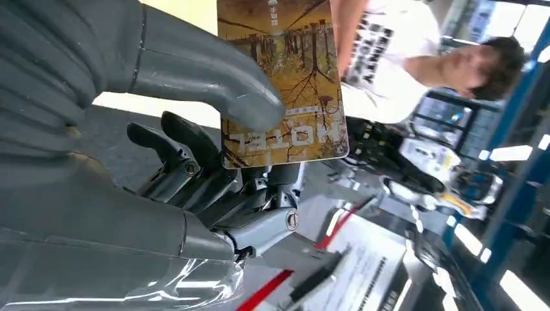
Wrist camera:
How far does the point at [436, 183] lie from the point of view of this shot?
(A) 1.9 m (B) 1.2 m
(A)
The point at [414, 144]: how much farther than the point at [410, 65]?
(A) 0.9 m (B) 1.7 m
(A)
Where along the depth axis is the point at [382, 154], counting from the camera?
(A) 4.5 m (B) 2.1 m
(B)
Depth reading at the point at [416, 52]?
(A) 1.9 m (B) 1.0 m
(B)
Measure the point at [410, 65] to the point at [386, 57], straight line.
0.1 m.
